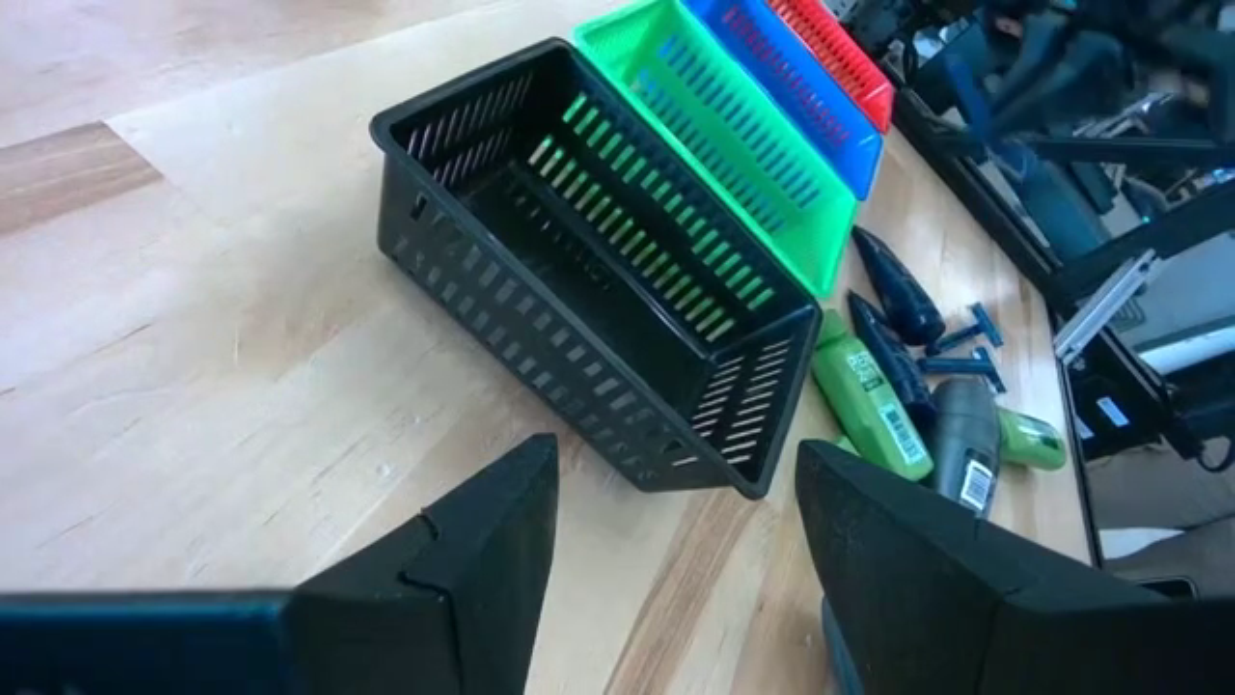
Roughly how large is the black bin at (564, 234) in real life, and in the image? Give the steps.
Real size: about 16.1 cm
Edge pixels: (423, 94), (779, 451)
Size in pixels = sqrt((779 - 423)^2 + (451 - 94)^2) = 504 px
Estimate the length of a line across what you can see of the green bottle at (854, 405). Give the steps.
Real size: about 3.0 cm
Edge pixels: (836, 416), (887, 386)
Size in pixels = sqrt((887 - 836)^2 + (416 - 386)^2) = 59 px
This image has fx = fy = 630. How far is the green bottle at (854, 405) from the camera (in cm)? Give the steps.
Distance = focal length * real size / size in pixels = 630 * 3.0 / 59 = 32.0 cm
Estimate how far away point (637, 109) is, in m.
0.252
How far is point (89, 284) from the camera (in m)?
0.165
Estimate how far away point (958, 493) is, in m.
0.315
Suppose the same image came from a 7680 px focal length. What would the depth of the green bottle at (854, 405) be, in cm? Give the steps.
Distance = focal length * real size / size in pixels = 7680 * 3.0 / 59 = 390.5 cm
